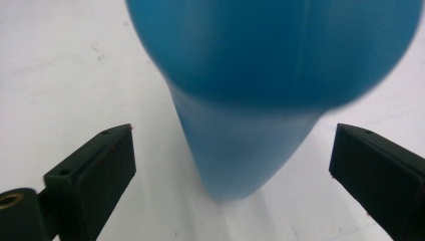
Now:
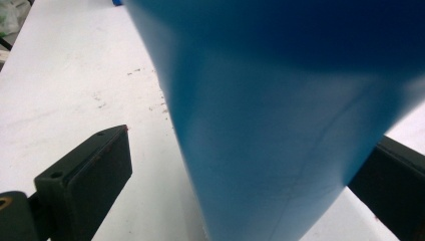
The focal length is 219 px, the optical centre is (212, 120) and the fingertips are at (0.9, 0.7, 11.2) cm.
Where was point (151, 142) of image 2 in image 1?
[151, 95]
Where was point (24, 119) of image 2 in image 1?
[26, 68]
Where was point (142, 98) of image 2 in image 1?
[140, 51]
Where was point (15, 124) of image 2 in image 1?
[18, 72]
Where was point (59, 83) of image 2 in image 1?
[54, 30]
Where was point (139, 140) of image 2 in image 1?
[139, 92]
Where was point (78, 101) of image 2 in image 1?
[77, 51]
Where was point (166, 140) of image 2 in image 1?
[164, 93]
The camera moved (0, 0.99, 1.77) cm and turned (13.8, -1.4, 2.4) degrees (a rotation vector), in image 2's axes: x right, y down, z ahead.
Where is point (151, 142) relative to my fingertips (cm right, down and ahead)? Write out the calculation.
Match in image 1: (151, 95)
Lens distortion: small
Without the rotation = (151, 95) rotated by (-13.8, 1.4, -2.4) degrees = (157, 150)
Shift in y = 150 - 142 = 8 px, too small to triangulate
Depth by eye ≈ 19.3 cm
Right of the camera = (x - centre x) × depth / focal length = (151 - 212) × 19.3 / 219 = -5.4 cm
Down from the camera = (y - centre y) × depth / focal length = (142 - 120) × 19.3 / 219 = 1.9 cm
Offset = (right, down, depth) - fingertips = (-5.4, 1.9, 19.3) - (0.9, 0.7, 11.2) = (-6.3, 1.2, 8.1) cm
Is that point where the fingertips would close? no
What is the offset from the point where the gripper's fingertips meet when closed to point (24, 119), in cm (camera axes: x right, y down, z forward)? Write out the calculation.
Match in image 1: (26, 68)
Lens distortion: small
Without the rotation = (26, 68) rotated by (-13.8, 1.4, -2.4) degrees = (38, 129)
Shift in x = 38 - 24 = 14 px
Pixels from centre = 38 - 212 = -174 px
Depth = (focal length × move right - pixels from centre × move ahead) / shift = (219 × 0 - (-174) × 1.77) / 14 = (0 - (-307.98)) / 14 = 307.98 / 14 = 22.0 cm
Right of the camera ≈ -19.1 cm
Down from the camera ≈ 0.0 cm
Offset = (right, down, depth) - fingertips = (-19.1, 0.0, 22.0) - (0.9, 0.7, 11.2) = (-20.0, -0.7, 10.8) cm
Is that point where the fingertips would close? no
